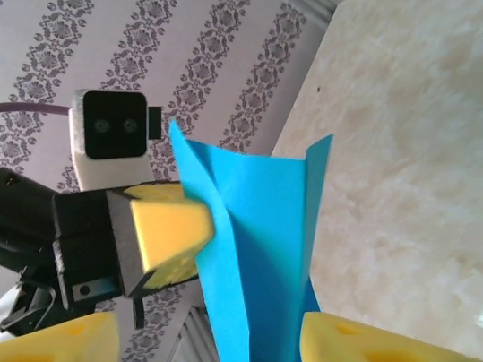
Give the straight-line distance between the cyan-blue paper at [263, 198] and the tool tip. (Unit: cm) approx 4 centimetres
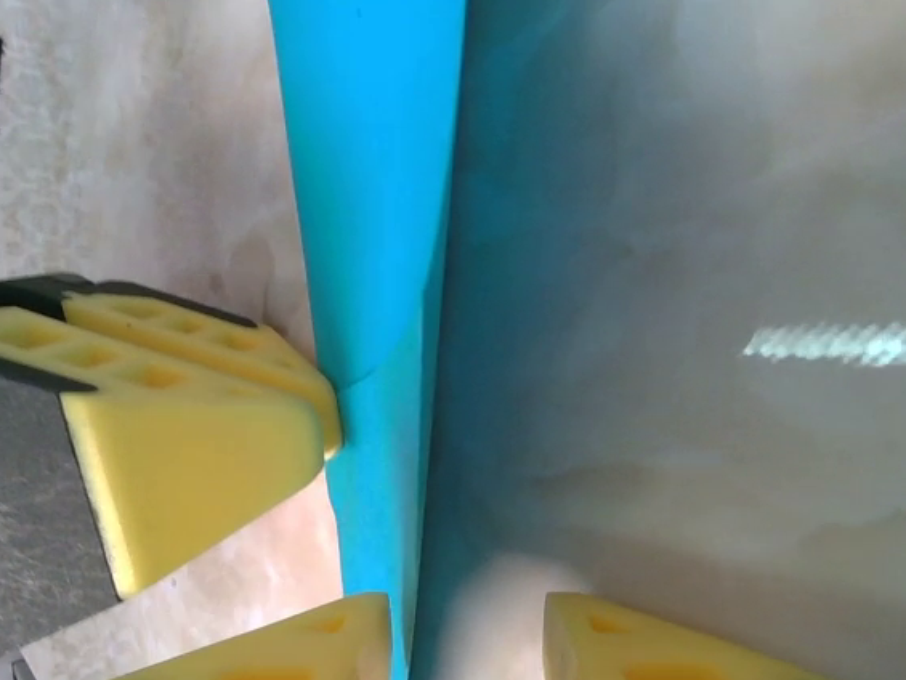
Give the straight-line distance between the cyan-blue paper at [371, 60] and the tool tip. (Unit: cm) approx 9 centimetres
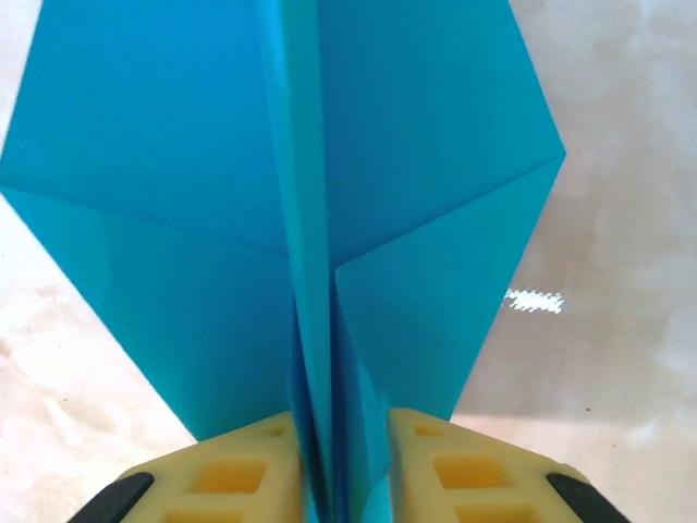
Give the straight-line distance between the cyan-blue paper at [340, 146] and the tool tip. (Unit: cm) approx 6 centimetres
